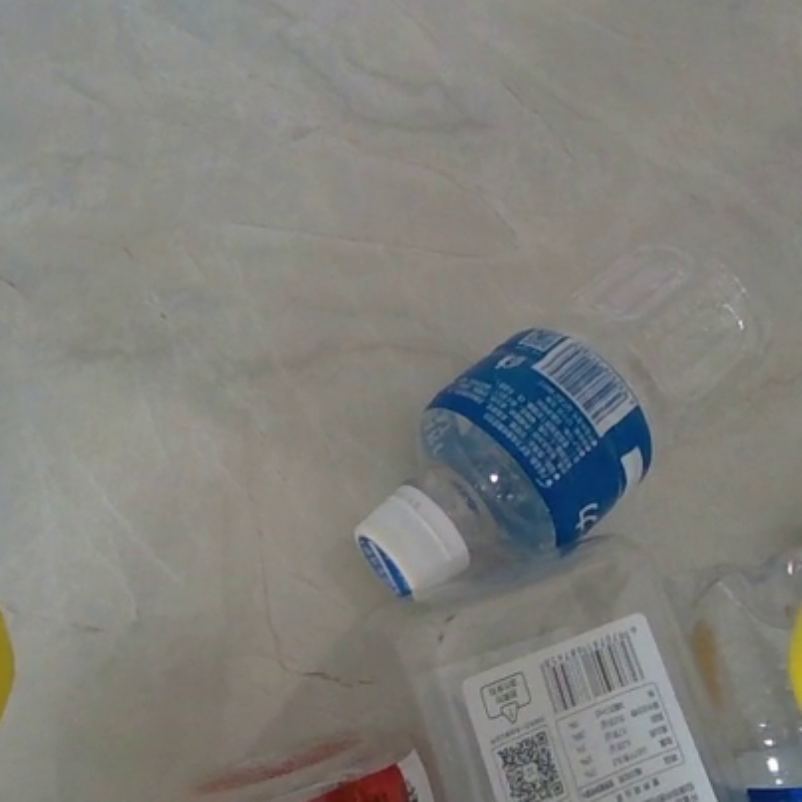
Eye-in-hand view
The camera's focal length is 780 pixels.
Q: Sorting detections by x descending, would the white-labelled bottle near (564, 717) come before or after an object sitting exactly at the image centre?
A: before
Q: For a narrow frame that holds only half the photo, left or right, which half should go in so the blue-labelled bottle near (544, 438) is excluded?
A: left
